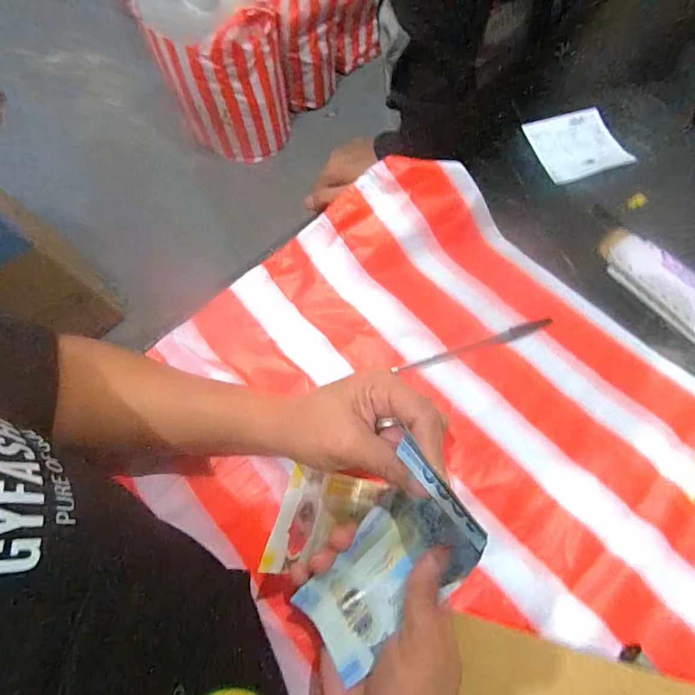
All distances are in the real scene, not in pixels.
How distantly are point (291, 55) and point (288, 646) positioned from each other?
1.630 meters

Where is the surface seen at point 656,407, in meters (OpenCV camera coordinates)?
(0.253, 0.049, 0.334)

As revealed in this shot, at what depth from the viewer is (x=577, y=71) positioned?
0.472m

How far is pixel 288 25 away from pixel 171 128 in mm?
584

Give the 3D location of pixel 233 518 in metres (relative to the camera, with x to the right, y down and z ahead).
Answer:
(-0.087, 0.130, 0.310)

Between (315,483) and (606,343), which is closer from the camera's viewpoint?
(315,483)

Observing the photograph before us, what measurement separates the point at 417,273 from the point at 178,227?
151.0cm

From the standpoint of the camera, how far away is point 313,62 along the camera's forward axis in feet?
4.794

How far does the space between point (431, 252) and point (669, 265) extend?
22.1 cm

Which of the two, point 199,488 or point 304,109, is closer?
point 199,488

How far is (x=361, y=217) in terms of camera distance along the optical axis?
37.1cm

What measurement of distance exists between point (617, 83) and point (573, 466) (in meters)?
0.450

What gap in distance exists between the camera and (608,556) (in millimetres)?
296

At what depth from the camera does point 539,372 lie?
350 mm

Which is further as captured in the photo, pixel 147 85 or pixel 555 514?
pixel 147 85

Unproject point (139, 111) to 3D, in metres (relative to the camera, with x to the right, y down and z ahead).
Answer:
(-0.829, -0.938, 1.628)

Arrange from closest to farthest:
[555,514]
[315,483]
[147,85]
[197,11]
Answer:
1. [315,483]
2. [555,514]
3. [197,11]
4. [147,85]

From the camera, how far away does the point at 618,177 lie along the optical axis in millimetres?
422

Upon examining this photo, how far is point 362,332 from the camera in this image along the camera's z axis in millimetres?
361

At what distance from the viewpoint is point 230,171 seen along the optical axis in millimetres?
1601

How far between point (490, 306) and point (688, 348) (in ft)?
0.573

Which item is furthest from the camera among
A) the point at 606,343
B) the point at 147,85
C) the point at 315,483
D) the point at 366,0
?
the point at 147,85

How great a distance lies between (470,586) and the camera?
29.1 centimetres
